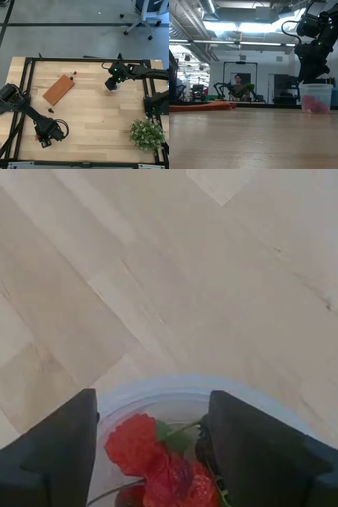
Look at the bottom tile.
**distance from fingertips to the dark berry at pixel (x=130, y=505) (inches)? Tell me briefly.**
From the end effector fingertips to the dark berry at pixel (x=130, y=505) it is 3.5 in.

